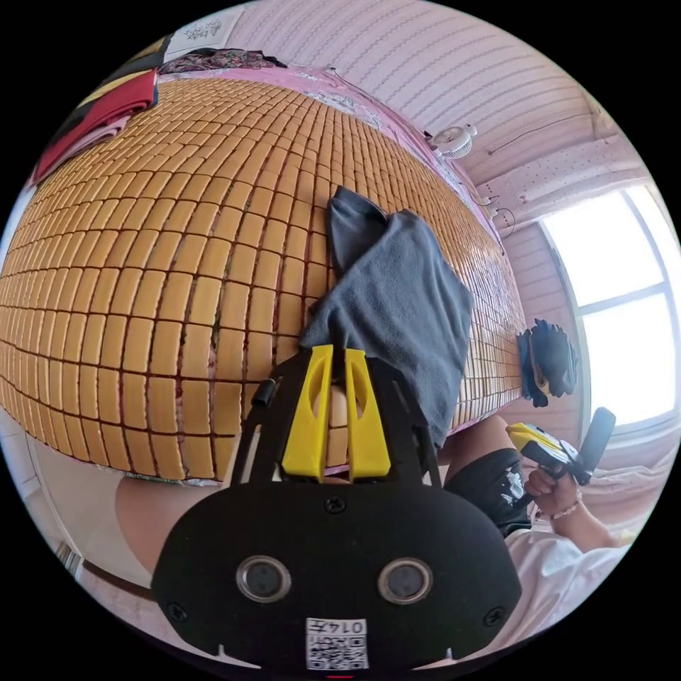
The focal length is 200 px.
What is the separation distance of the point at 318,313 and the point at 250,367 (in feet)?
0.270

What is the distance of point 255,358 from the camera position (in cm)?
16.5

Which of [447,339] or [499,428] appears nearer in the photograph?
[447,339]

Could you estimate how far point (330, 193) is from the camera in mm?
252

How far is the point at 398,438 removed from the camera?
69 mm

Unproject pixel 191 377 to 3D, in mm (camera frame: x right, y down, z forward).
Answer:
(-120, 23, 132)

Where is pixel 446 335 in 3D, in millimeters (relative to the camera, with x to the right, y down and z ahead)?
(176, -21, 312)

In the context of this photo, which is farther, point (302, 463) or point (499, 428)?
point (499, 428)

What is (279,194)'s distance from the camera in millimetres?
200

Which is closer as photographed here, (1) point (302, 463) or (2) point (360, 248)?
(1) point (302, 463)

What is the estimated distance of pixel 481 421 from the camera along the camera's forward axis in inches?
19.17

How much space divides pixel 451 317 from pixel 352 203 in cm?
25.3

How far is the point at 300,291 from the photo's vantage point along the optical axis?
0.658 feet

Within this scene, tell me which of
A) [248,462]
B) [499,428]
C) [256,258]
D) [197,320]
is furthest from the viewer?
[499,428]

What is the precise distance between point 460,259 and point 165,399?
642 millimetres

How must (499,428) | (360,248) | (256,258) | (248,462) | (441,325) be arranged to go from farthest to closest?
(499,428)
(441,325)
(360,248)
(256,258)
(248,462)

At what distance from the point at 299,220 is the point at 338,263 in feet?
0.242

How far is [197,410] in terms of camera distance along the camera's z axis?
13.0 cm

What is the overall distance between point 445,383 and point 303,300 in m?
0.234

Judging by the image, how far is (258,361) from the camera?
0.545ft

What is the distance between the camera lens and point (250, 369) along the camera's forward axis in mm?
161

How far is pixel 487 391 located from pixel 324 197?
1.781 feet

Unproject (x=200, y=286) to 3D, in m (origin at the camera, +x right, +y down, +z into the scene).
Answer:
(-0.125, -0.054, 0.145)
